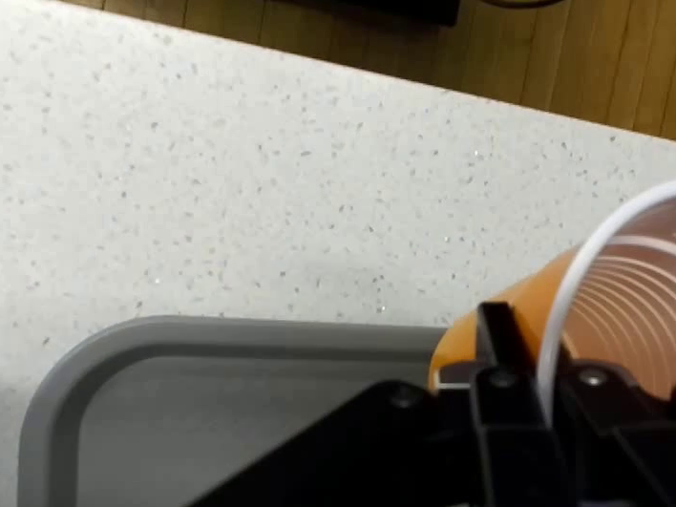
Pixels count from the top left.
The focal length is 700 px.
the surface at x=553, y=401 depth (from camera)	5.1 inches
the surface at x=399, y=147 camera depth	12.7 inches
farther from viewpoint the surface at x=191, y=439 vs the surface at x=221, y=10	The surface at x=221, y=10
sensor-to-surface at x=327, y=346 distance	12.8 inches
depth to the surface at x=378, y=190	12.7 inches
